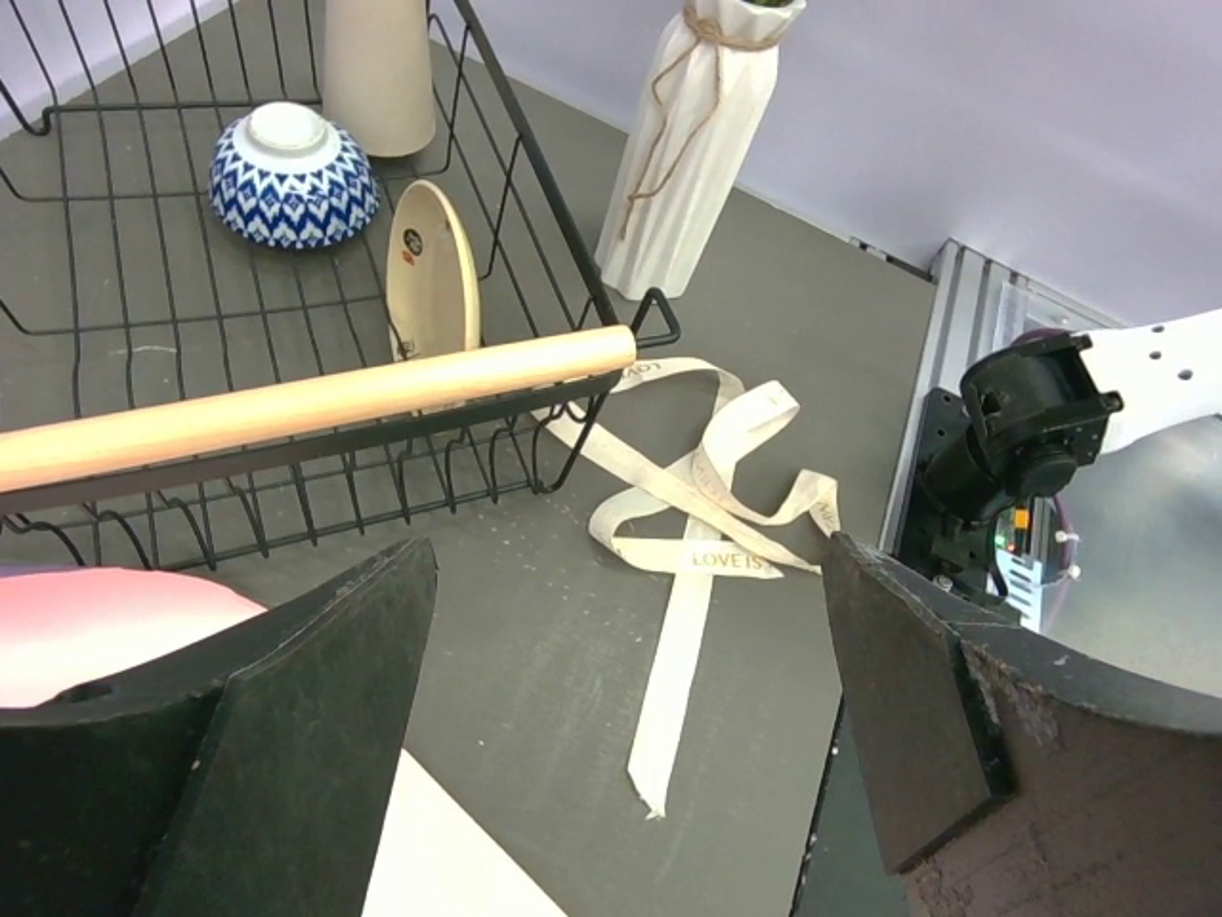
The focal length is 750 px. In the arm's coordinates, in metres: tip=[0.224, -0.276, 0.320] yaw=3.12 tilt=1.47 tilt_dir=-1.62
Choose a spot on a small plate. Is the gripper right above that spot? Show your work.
Small plate: pixel (430, 262)
Where the gripper would land: (507, 808)
Error right in the picture ≈ -0.084 m
Error up in the picture ≈ 0.300 m
Picture right, in the arm's axes = (cos(yaw), sin(yaw)) = (cos(3.12), sin(3.12)) = (-1.000, 0.022)
Picture up, in the arm's axes = (-sin(yaw), cos(yaw)) = (-0.022, -1.000)
Move = error right × picture right + error up × picture up = -0.084 × (-1.000, 0.022) + 0.300 × (-0.022, -1.000) = (0.077, -0.302) m
Goal = tip + move = (0.224, -0.276) + (0.077, -0.302) = (0.301, -0.578) m
Length of the move = √(0.077² + (-0.302)²) = 0.312 m
Lined up (within 0.02 m)? 0.312 ≥ 0.02, so no
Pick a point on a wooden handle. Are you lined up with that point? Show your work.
Wooden handle: pixel (104, 444)
Where the gripper would land: (507, 808)
Error right in the picture ≈ -0.154 m
Error up in the picture ≈ 0.070 m
Picture right, in the arm's axes = (cos(yaw), sin(yaw)) = (cos(3.12), sin(3.12)) = (-1.000, 0.022)
Picture up, in the arm's axes = (-sin(yaw), cos(yaw)) = (-0.022, -1.000)
Move = error right × picture right + error up × picture up = -0.154 × (-1.000, 0.022) + 0.070 × (-0.022, -1.000) = (0.152, -0.073) m
Goal = tip + move = (0.224, -0.276) + (0.152, -0.073) = (0.376, -0.349) m
Length of the move = √(0.152² + (-0.073)²) = 0.169 m
Lined up (within 0.02 m)? 0.169 ≥ 0.02, so no
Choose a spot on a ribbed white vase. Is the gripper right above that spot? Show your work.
Ribbed white vase: pixel (690, 142)
Where the gripper would land: (507, 808)
Error right in the picture ≈ 0.070 m
Error up in the picture ≈ 0.370 m
Picture right, in the arm's axes = (cos(yaw), sin(yaw)) = (cos(3.12), sin(3.12)) = (-1.000, 0.022)
Picture up, in the arm's axes = (-sin(yaw), cos(yaw)) = (-0.022, -1.000)
Move = error right × picture right + error up × picture up = 0.070 × (-1.000, 0.022) + 0.370 × (-0.022, -1.000) = (-0.078, -0.368) m
Goal = tip + move = (0.224, -0.276) + (-0.078, -0.368) = (0.146, -0.644) m
Length of the move = √((-0.078)² + (-0.368)²) = 0.376 m
Lined up (within 0.02 m)? 0.376 ≥ 0.02, so no
